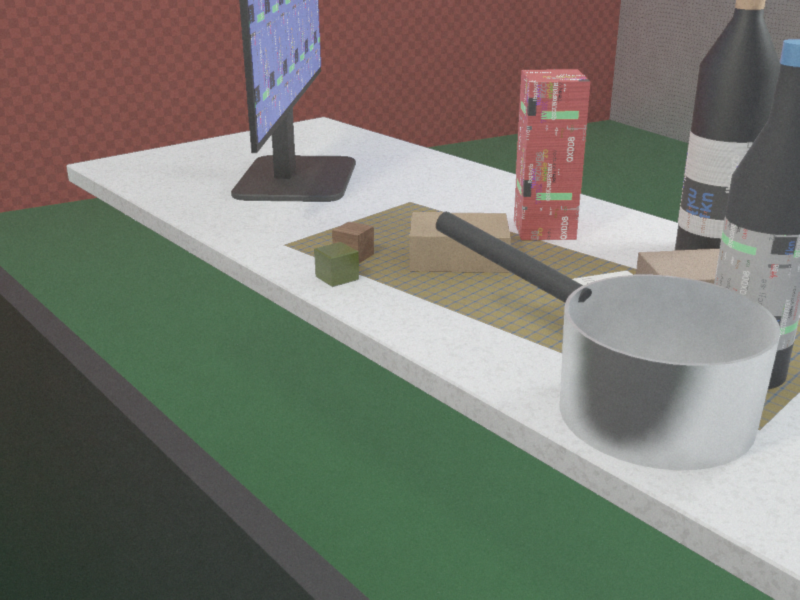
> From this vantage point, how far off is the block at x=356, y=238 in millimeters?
1056 mm
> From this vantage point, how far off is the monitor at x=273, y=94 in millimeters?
1173 mm
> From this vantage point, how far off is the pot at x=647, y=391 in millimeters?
660 mm
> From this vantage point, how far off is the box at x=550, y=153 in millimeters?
1090 mm
